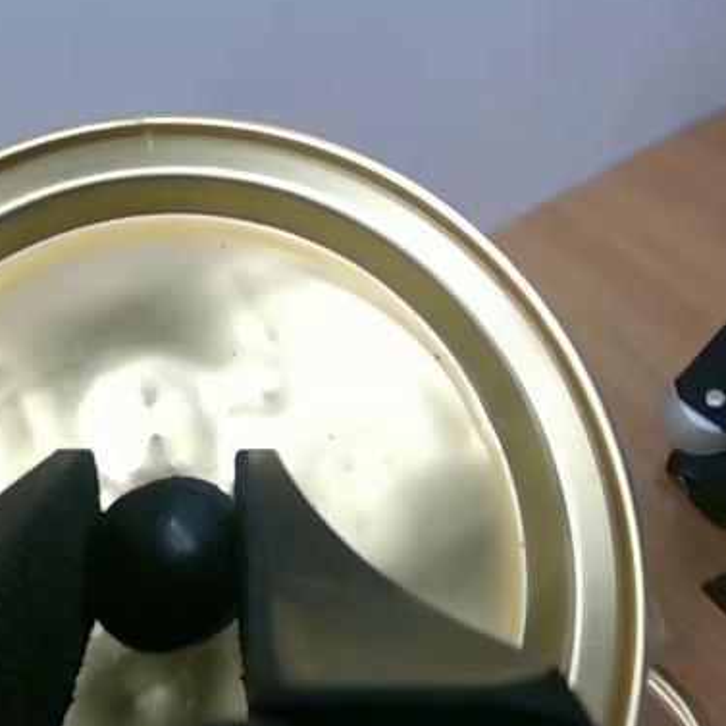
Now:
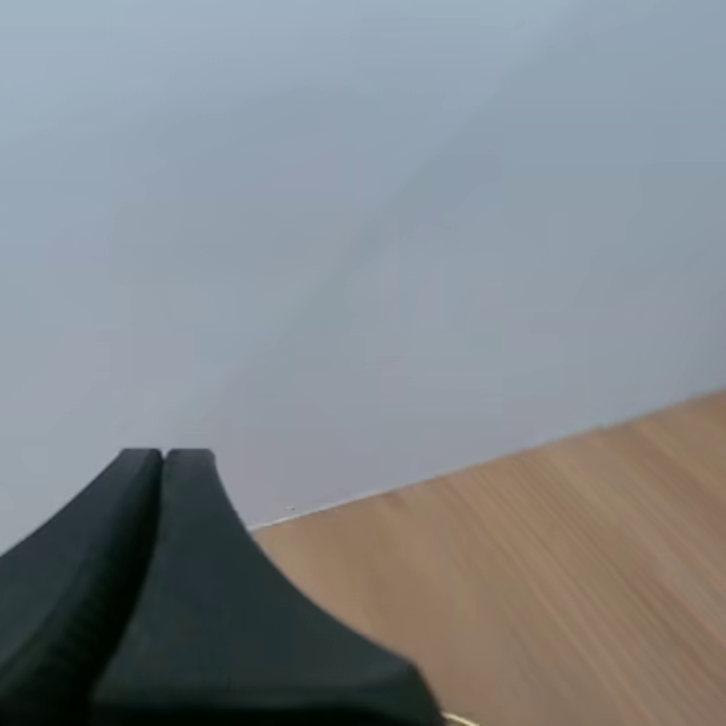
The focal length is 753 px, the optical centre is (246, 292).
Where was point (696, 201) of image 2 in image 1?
out of view
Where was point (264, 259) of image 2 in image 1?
[120, 110]
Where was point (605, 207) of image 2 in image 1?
out of view
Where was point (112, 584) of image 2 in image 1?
on the gripper
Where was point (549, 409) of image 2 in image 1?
[468, 213]
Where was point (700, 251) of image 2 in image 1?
[627, 5]
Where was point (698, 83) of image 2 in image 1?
out of view
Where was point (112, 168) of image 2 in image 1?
out of view
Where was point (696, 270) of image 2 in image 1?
[621, 29]
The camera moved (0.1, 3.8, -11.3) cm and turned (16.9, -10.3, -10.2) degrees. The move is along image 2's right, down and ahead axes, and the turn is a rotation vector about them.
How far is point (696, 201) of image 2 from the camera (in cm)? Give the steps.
In image 1: out of view, so can't triangulate
Depth ≈ 53.4 cm
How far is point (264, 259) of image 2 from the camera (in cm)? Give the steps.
In image 1: (120, 110)
Lens distortion: small
Without the rotation = (120, 110) rotated by (-16.9, 10.3, 10.2) degrees = (272, 329)
Shift in y = 329 - 259 = 70 px
Pixels from centre = 329 - 292 = 37 px
Depth = (focal length · move down - pixels from centre · move ahead) / shift = (753 · 3.8 - 37 · (-11.3)) / 70 = (2861.4 - (-418.1)) / 70 = 3279.5 / 70 = 46.9 cm
